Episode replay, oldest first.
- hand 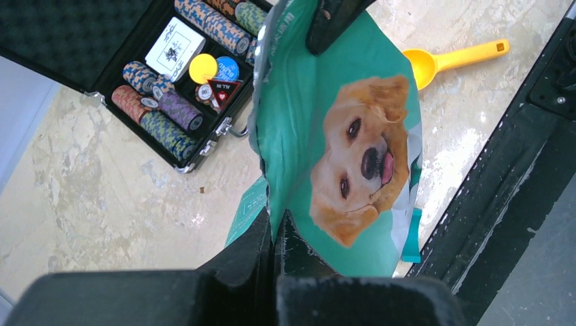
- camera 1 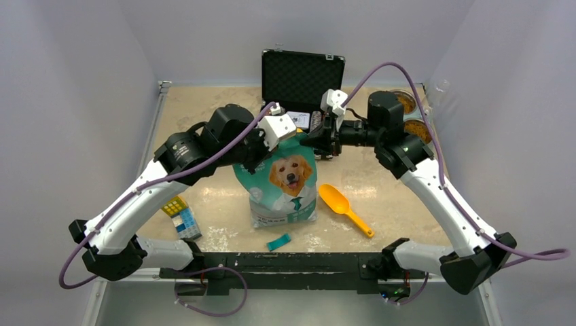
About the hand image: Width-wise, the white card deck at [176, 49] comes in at 92 mm.
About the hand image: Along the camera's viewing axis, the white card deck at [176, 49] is 485 mm out.
